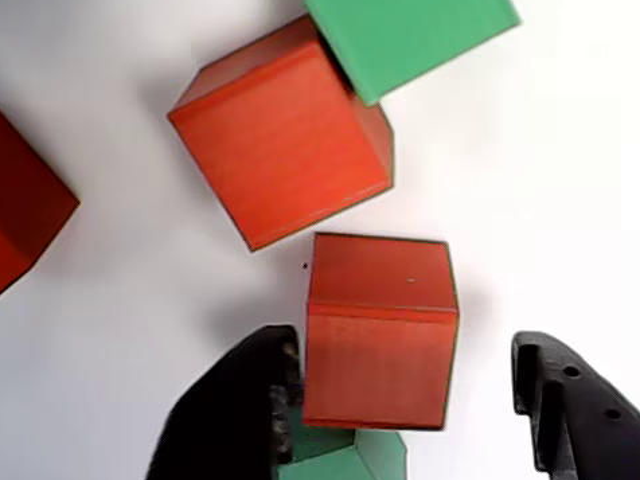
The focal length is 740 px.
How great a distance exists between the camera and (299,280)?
12.1 centimetres

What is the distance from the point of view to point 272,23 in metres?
0.101

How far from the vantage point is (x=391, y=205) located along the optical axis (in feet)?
0.376

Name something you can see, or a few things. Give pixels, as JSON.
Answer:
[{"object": "red cube", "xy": [382, 343]}]

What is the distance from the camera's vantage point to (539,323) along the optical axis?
11.9 centimetres

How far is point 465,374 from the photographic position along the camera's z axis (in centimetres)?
12.7
